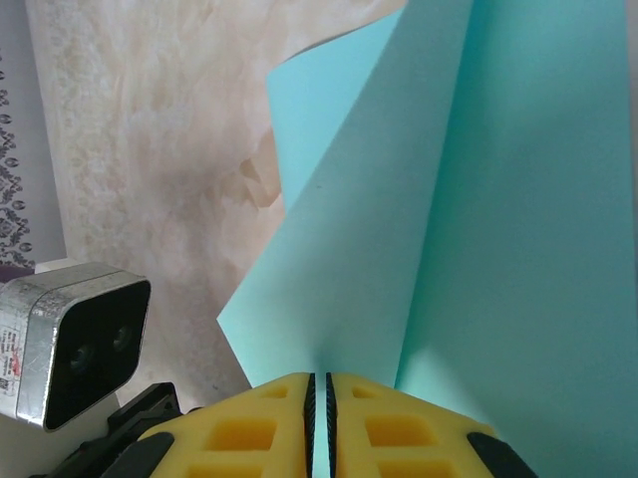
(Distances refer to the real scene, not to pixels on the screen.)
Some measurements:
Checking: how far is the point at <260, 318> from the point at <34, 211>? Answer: The distance is about 58.7 cm.
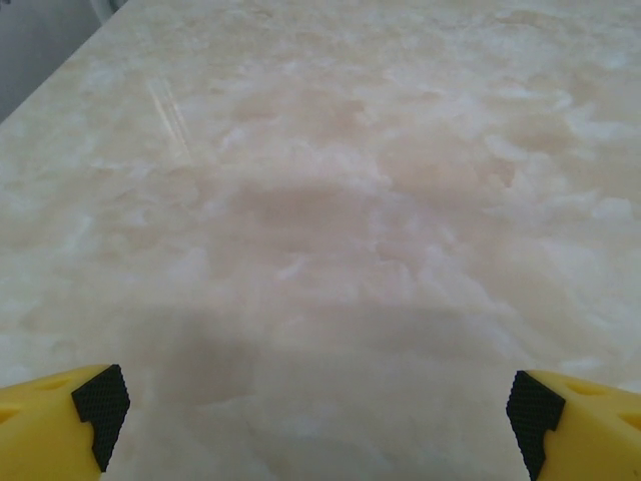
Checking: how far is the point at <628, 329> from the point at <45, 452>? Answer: The distance is about 18.7 cm.
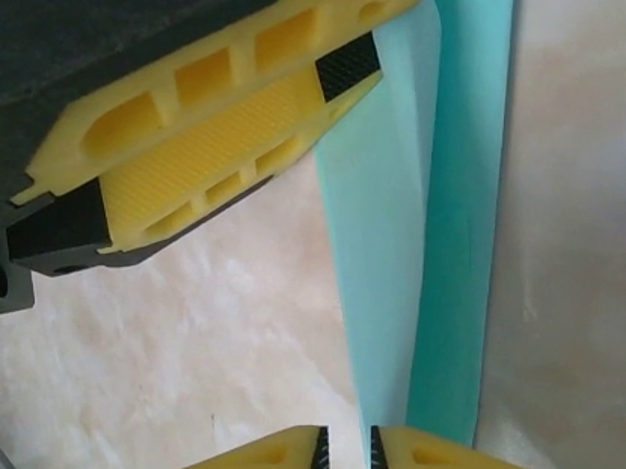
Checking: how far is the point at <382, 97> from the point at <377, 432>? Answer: The distance is about 5.9 cm.
